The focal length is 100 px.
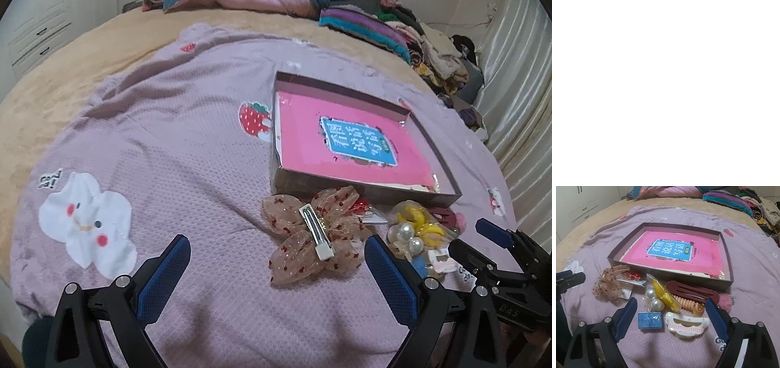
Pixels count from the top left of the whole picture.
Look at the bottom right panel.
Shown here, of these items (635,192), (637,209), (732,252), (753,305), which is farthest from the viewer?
(635,192)

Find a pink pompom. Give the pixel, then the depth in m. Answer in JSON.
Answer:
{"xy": [725, 301], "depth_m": 0.161}

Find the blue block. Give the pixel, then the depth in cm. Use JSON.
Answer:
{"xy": [650, 320], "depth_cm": 16.0}

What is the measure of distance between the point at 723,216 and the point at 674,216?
354 mm

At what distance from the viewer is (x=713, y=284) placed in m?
0.191

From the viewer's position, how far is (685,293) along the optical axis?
19.7 centimetres

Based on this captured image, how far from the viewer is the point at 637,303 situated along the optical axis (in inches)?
7.83

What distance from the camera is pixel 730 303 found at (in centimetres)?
15.7

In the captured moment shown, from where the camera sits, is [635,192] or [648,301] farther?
[635,192]

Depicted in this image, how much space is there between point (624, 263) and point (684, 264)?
145 mm

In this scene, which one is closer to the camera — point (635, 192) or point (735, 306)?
point (735, 306)

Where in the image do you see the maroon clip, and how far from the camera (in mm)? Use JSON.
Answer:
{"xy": [692, 291], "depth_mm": 198}

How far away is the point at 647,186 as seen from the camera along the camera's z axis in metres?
0.855

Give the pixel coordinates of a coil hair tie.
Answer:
(688,303)

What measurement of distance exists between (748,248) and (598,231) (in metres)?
0.672

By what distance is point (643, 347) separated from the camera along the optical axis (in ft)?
0.481

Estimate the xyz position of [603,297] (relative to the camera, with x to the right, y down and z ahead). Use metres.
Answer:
(-0.156, 0.051, 0.204)

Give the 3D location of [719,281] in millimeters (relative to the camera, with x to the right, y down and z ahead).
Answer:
(99, 9, 180)

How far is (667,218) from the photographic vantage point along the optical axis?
438mm

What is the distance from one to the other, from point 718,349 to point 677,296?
13.5 cm

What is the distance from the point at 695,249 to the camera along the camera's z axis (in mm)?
290
